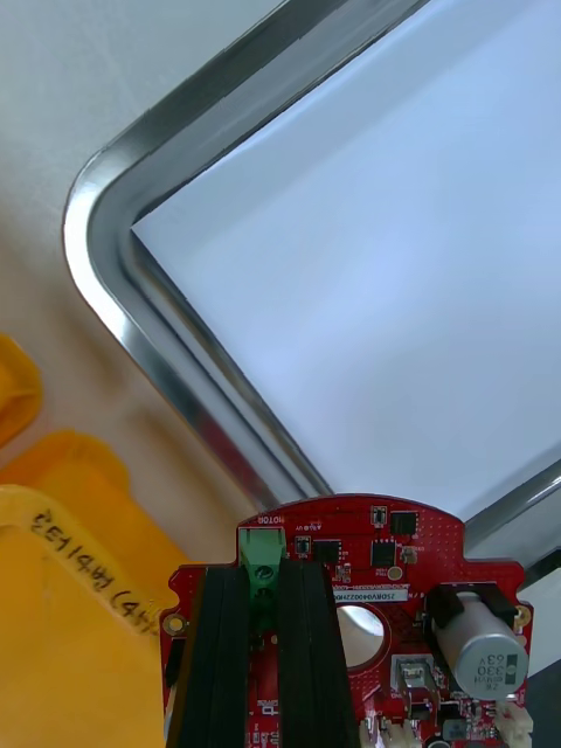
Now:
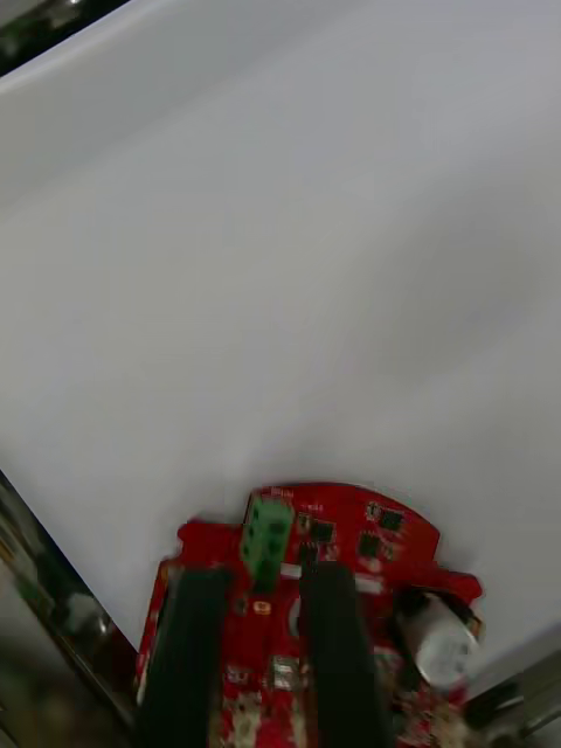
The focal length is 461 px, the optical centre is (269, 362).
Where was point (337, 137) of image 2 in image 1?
[419, 159]
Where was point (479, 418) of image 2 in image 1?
[509, 317]
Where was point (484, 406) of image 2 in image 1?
[512, 309]
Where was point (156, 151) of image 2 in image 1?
[318, 178]
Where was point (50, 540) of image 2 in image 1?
[266, 408]
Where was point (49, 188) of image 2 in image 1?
[261, 205]
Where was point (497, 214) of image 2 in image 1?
[515, 194]
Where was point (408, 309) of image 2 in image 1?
[464, 255]
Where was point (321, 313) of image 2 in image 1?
[415, 262]
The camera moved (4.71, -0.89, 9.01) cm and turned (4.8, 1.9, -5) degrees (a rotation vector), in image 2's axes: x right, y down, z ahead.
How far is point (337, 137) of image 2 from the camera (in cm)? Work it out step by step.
In image 1: (419, 159)
Lens distortion: small
Corrected for the turn = (419, 159) rotated by (-4.8, -1.9, 5) degrees = (413, 218)
Parallax in y = 218 - 137 = 81 px
Pixels from centre = 218 - 362 = -144 px
Depth = (focal length * move down - pixels from centre * move ahead) / parallax = (461 * (-0.89) - (-144) * 9.01) / 81 = (-410.29 - (-1297.44)) / 81 = 887.15 / 81 = 11.0 cm
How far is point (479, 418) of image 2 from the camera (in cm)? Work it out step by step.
In image 1: (509, 317)
Lens distortion: small
Corrected for the turn = (509, 317) rotated by (-4.8, -1.9, 5) degrees = (491, 376)
Parallax in y = 376 - 418 = -42 px
Pixels from centre = 376 - 362 = 14 px
Depth = (focal length * move down - pixels from centre * move ahead) / parallax = (461 * (-0.89) - 14 * 9.01) / (-42) = (-410.29 - 126.14) / (-42) = -536.43 / (-42) = 12.8 cm
